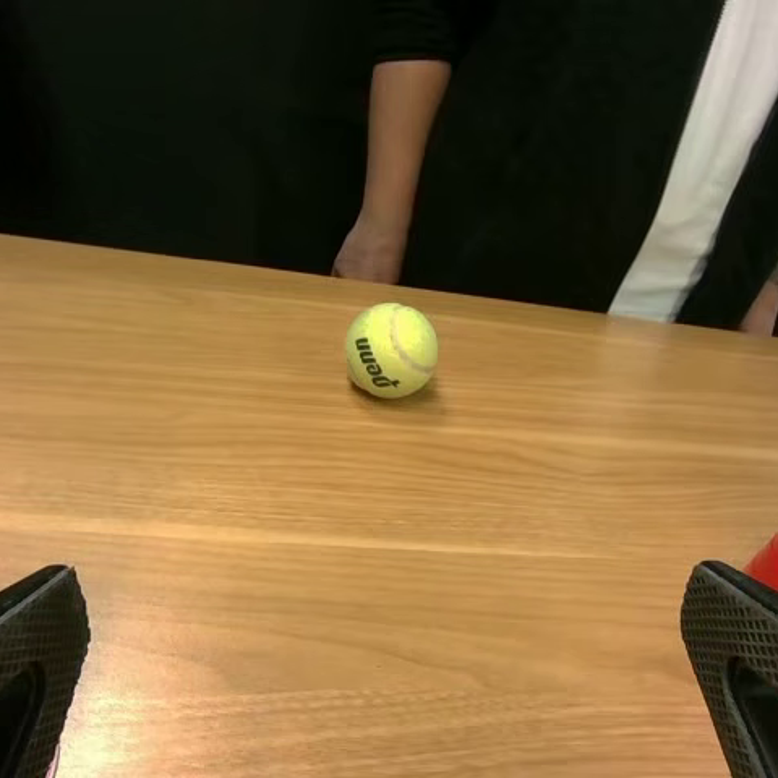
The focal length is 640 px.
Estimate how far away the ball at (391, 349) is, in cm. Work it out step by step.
Real size ≈ 6.3 cm
Opposite edges: (391, 303), (391, 397)
Size in pixels = 397 − 303 = 94 px
Distance from the camera = focal length × real size / size in pixels = 640 × 6.3 / 94 = 42.9 cm
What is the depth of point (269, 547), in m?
0.305
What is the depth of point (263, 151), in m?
0.605
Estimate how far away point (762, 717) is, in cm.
6.6
